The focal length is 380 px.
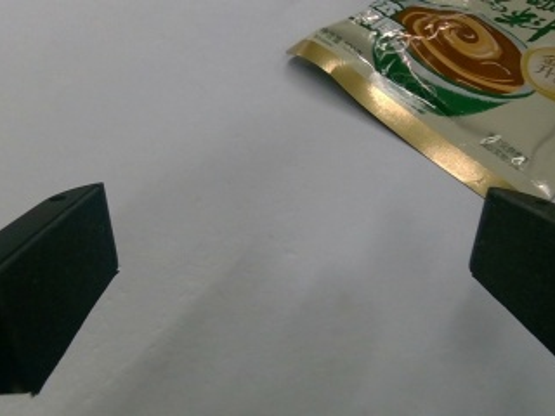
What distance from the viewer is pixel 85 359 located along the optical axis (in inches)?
4.74

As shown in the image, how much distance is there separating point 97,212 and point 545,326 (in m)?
0.096

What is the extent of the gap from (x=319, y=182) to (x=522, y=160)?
7.8cm

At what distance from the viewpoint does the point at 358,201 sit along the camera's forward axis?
5.67 inches

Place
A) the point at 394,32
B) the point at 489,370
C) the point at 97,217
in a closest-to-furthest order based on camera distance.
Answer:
the point at 97,217, the point at 489,370, the point at 394,32

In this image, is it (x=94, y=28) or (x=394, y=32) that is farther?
(x=94, y=28)

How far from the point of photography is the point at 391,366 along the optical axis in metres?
0.116

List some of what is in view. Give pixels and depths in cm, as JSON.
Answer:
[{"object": "packet", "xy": [472, 78], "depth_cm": 15.7}]

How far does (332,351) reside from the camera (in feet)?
0.389

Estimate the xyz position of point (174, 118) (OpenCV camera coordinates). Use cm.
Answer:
(-4.7, -4.1, 17.0)

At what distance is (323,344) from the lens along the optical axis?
4.71 inches

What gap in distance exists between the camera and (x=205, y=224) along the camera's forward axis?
143 millimetres

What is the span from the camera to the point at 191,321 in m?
0.125

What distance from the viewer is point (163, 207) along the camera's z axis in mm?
147

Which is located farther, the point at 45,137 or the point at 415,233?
the point at 45,137

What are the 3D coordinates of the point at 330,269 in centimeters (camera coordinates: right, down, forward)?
(1.8, 2.1, 13.2)

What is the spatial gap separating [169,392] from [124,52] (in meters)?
0.167

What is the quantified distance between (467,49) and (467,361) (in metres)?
0.125
